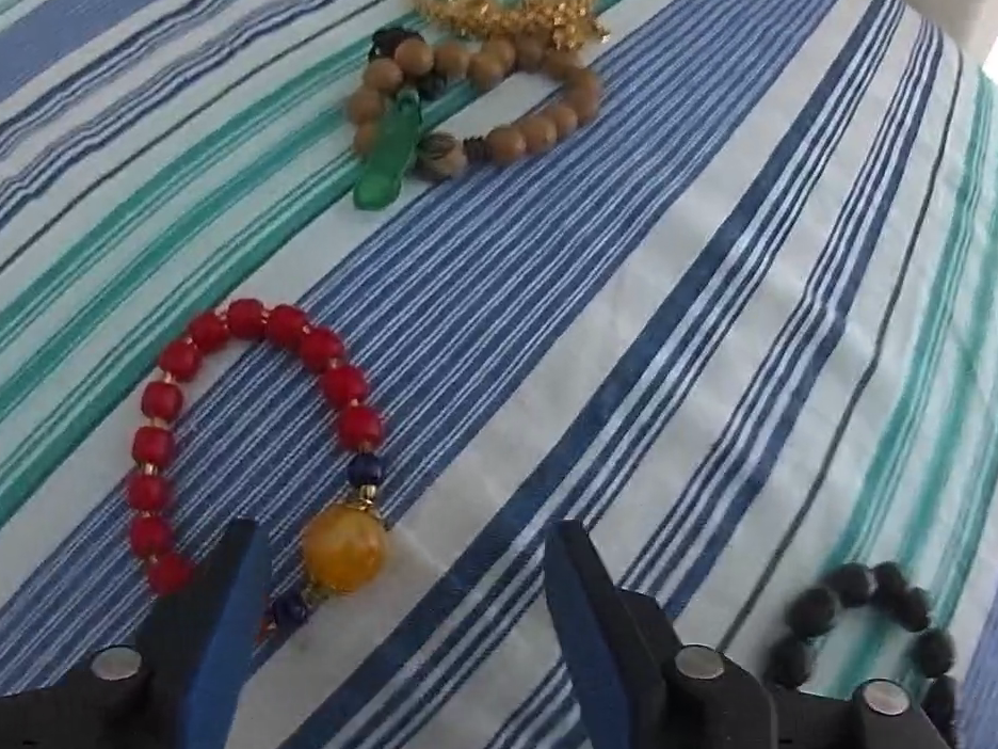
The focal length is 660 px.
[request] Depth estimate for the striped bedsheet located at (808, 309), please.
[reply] Roughly 16.2 cm.
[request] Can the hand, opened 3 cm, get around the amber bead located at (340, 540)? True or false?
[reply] True.
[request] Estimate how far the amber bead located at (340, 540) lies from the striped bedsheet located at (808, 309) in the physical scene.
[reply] I'd say 14.1 cm.
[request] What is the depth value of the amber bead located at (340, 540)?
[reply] Roughly 12.4 cm from the viewpoint.
